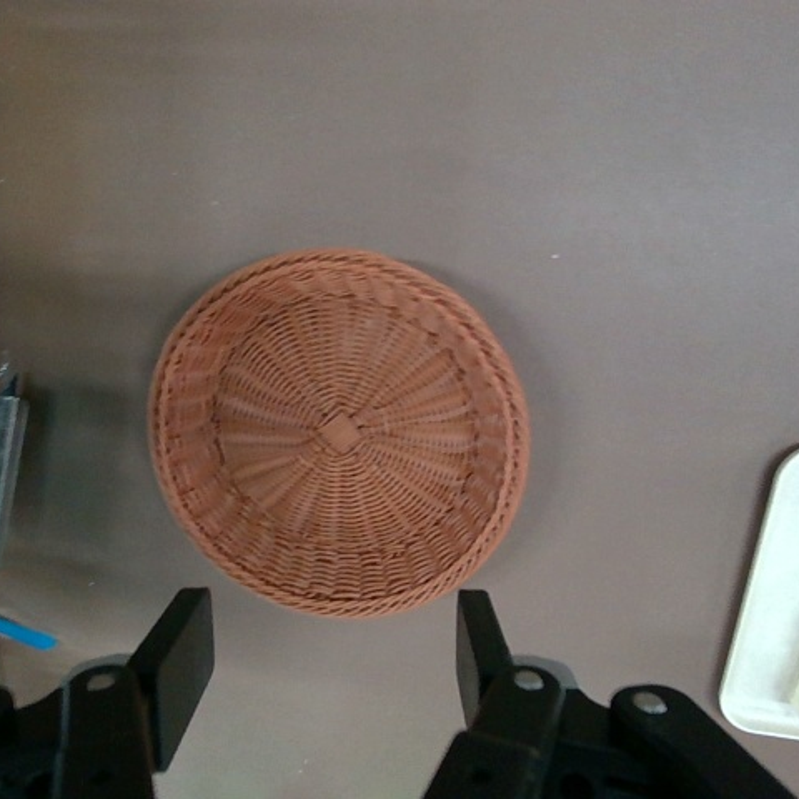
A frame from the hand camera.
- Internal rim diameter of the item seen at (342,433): 0.274 meters
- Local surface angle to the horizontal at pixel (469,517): 55 degrees
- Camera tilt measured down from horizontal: 74 degrees
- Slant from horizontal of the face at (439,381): 1 degree
